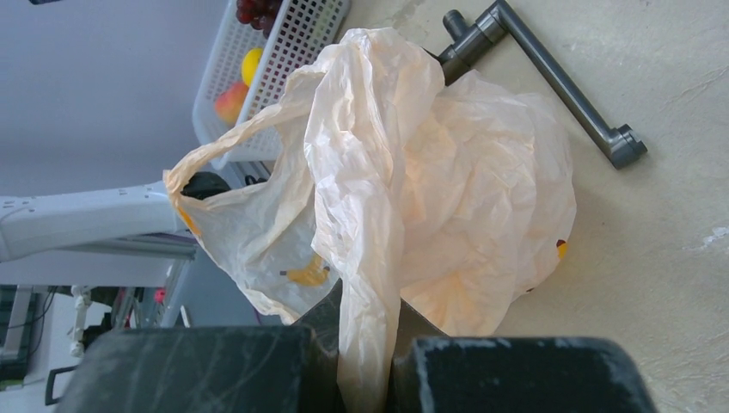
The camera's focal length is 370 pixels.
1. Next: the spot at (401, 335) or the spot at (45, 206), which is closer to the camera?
The spot at (401, 335)
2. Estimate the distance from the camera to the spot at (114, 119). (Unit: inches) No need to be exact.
26 inches
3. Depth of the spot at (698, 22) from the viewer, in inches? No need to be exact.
10 inches
